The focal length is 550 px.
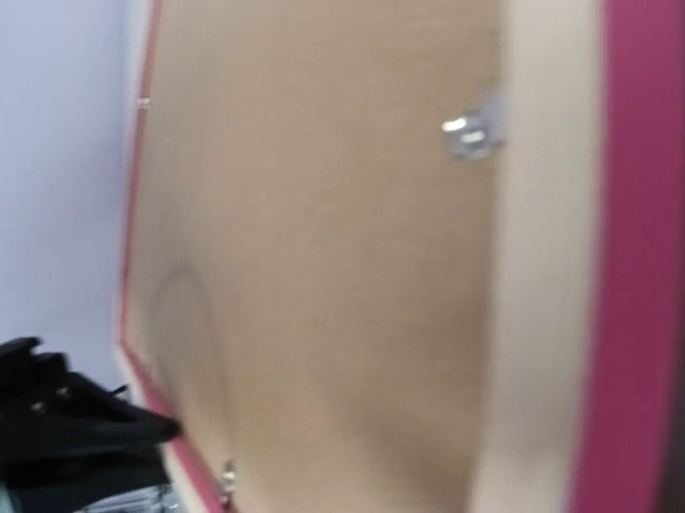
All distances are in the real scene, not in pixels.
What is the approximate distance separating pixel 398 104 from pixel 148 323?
25.2 cm

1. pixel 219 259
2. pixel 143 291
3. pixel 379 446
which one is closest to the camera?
pixel 379 446

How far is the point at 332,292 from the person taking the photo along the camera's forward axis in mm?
114

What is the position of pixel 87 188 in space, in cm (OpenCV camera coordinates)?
(-38.3, -10.5, 78.9)

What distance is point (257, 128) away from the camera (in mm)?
149

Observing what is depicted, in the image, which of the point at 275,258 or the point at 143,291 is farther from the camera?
the point at 143,291

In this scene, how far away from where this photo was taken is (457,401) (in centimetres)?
8.1

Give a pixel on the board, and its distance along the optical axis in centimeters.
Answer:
(321,266), 11.8 centimeters

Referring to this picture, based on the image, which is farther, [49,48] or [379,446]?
[49,48]

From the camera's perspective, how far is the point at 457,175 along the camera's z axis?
0.080 metres

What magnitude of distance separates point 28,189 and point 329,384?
79.2 centimetres

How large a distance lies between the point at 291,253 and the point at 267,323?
2.5 centimetres

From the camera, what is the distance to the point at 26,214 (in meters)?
0.752

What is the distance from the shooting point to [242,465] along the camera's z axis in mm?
168

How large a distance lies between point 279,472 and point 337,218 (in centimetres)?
7.5

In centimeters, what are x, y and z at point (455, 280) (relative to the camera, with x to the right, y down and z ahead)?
(1.8, 0.4, 8.2)

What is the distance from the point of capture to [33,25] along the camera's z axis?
70.7cm

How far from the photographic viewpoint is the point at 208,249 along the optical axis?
19.1 centimetres
